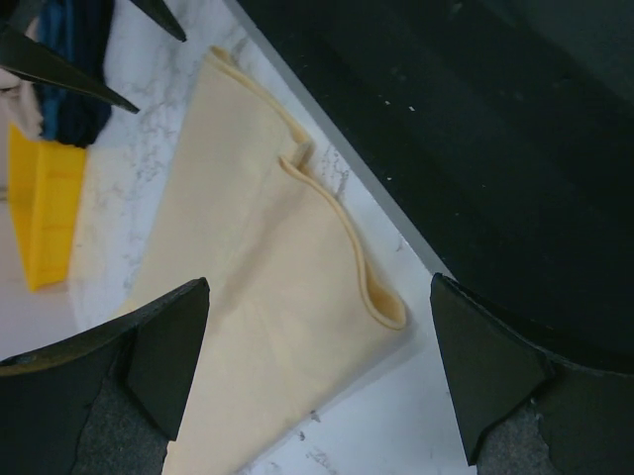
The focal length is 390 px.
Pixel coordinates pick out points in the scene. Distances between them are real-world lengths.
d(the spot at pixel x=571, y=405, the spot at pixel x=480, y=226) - 12.6 centimeters.
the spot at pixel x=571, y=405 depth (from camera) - 6.6 centimeters.
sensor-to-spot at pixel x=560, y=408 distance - 6.9 centimeters.
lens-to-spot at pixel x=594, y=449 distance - 6.3 centimeters.
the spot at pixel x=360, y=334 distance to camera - 22.8 centimeters.
